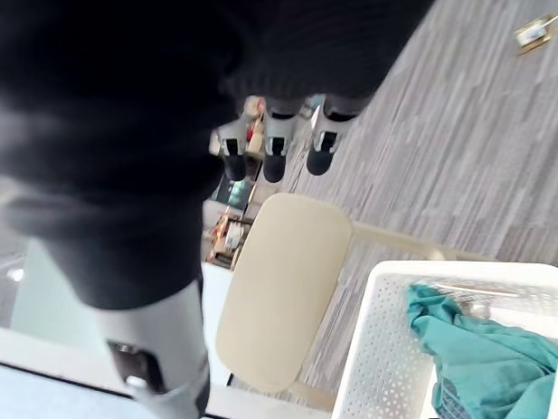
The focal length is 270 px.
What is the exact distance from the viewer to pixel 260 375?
49.3cm

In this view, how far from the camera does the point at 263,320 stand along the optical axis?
50.9cm

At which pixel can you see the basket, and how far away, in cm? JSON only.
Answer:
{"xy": [377, 353], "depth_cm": 39.5}

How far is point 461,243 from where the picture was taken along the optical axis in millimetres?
940

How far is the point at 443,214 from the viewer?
1.065m

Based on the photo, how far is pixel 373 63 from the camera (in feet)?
0.227

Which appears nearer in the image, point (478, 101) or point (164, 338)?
point (164, 338)

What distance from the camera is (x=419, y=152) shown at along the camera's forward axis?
4.389 ft

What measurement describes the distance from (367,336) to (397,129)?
148.3 centimetres

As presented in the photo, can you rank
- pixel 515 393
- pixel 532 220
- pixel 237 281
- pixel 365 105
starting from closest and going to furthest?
pixel 365 105 → pixel 515 393 → pixel 237 281 → pixel 532 220

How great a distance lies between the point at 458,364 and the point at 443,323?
5.3cm

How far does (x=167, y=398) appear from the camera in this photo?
0.065 m

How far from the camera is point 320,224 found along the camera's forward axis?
1.610 feet

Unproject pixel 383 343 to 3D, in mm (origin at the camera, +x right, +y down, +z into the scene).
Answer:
(151, 194, 398)

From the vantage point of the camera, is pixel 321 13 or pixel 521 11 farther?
pixel 521 11

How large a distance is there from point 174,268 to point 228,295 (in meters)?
0.511

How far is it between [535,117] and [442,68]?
2.215 ft

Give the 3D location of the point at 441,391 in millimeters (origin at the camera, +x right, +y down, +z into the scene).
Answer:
(200, 225, 337)
